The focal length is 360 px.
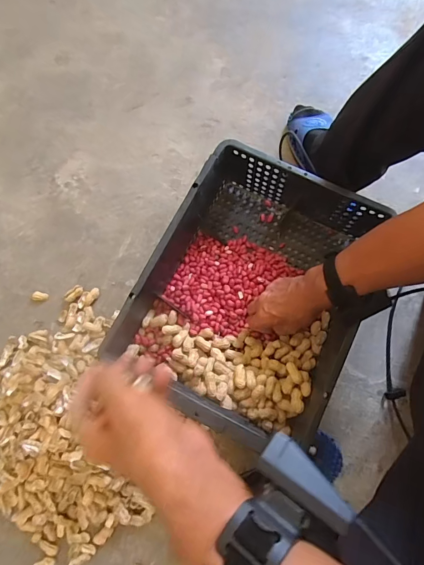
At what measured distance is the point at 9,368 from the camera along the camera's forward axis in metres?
0.638

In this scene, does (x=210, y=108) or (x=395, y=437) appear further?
(x=210, y=108)

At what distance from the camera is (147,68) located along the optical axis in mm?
772

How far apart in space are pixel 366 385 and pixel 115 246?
51.3cm

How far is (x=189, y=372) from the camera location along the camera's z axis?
550mm

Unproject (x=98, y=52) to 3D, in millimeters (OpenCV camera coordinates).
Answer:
(-249, -509, 785)

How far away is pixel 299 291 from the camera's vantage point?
0.500m

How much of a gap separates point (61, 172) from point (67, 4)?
16.74 inches

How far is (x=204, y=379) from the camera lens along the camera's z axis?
550mm

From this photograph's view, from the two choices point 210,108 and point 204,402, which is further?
point 210,108

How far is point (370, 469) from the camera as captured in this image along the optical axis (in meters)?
0.583

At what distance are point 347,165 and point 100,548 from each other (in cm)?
72.6

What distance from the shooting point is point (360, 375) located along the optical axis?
0.617m

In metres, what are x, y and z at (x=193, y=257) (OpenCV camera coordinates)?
(-0.033, -0.047, 0.658)

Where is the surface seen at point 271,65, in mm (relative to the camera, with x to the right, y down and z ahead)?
(132, -478, 768)

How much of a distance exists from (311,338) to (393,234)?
286 mm

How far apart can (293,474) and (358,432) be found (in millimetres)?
412

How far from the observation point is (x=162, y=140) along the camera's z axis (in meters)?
0.741

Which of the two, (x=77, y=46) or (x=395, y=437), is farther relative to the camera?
(x=77, y=46)

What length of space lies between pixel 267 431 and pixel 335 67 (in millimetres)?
759

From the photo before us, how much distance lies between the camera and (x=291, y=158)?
0.714 metres

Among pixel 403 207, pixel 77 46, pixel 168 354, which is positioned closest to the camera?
pixel 168 354

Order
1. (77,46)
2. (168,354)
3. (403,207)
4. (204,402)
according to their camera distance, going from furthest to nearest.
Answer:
(77,46), (403,207), (168,354), (204,402)
